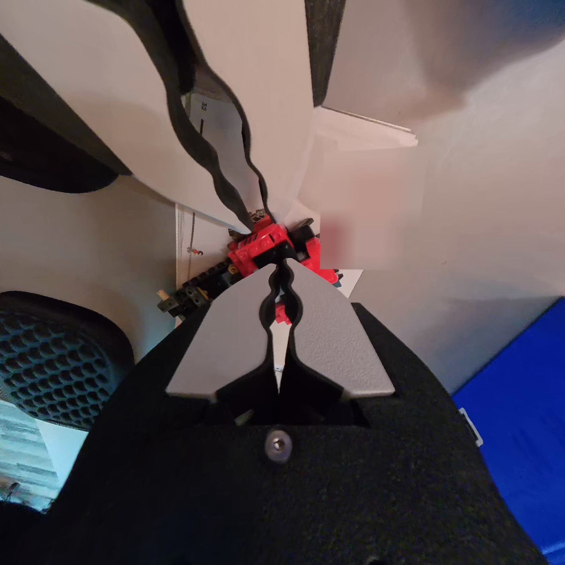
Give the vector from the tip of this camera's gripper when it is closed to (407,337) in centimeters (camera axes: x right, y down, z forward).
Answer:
(10.4, 5.5, 5.1)

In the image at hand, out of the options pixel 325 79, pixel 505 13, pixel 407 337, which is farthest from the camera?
pixel 407 337

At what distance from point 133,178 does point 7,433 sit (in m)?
2.804

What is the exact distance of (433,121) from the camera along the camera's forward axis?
0.122 meters

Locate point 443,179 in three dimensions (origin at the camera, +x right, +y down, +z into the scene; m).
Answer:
(0.092, -0.059, 0.135)

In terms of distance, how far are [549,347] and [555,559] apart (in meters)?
0.288

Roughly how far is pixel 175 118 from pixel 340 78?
0.091 metres

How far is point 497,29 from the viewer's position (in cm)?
10.4

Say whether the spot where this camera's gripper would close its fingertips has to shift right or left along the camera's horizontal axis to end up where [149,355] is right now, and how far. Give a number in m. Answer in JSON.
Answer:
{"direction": "left", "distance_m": 0.041}

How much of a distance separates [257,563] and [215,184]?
0.098m

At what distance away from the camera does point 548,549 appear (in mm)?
126

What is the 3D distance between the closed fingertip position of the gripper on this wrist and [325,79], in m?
0.092

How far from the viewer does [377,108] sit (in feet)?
0.398

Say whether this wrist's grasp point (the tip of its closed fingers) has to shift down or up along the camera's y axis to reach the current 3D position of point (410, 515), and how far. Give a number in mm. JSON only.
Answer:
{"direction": "down", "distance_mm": 50}

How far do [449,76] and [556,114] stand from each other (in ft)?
0.190

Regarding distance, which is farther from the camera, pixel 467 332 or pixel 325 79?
pixel 467 332

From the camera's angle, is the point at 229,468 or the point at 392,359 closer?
the point at 229,468

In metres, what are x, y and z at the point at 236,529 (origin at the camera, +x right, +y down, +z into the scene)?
(-0.008, 0.041, 0.040)

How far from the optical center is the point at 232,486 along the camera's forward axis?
4.4 centimetres

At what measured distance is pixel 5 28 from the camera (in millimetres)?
50

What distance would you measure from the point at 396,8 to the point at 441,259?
132 millimetres

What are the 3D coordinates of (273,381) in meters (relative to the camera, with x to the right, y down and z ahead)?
(-0.003, 0.035, 0.084)

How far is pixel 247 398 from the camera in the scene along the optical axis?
0.070 meters

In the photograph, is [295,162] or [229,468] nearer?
[229,468]

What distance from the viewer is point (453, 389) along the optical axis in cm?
22.1

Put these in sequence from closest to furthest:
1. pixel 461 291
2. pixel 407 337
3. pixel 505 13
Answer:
1. pixel 505 13
2. pixel 461 291
3. pixel 407 337

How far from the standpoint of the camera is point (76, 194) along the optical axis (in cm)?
15.5
